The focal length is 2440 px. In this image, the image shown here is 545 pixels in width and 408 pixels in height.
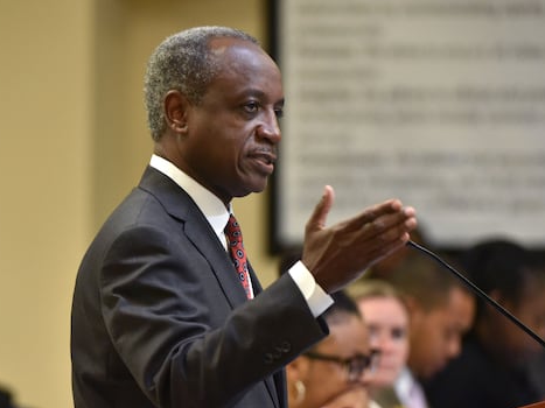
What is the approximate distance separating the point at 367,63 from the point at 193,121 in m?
8.46

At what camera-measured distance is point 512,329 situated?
9.41m

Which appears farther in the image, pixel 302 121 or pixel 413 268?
pixel 302 121

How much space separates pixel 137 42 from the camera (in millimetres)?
12571

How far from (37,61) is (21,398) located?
1.63 metres

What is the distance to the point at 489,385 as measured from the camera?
917 centimetres

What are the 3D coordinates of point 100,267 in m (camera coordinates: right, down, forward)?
(-0.27, 0.10, 3.85)

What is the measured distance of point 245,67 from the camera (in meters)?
4.08

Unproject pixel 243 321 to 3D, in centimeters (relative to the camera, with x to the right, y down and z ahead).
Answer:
(-4, 17, 351)

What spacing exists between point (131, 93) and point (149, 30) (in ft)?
1.12

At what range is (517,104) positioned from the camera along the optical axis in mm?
12599

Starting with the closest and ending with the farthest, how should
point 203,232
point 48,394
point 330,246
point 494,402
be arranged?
point 330,246
point 203,232
point 494,402
point 48,394

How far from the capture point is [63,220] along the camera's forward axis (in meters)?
11.7

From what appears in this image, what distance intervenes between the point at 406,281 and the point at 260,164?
5948 mm

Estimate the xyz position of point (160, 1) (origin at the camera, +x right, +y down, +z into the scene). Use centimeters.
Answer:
(-58, -105, 1259)

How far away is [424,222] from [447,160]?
1.18 feet

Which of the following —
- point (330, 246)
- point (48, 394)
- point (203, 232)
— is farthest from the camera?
point (48, 394)

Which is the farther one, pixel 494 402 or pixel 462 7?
pixel 462 7

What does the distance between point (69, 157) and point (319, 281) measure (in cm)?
829

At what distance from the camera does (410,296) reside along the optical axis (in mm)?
9846

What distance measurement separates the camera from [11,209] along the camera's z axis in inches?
464

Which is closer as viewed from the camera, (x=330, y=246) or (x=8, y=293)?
(x=330, y=246)

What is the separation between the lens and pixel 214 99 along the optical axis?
406 cm
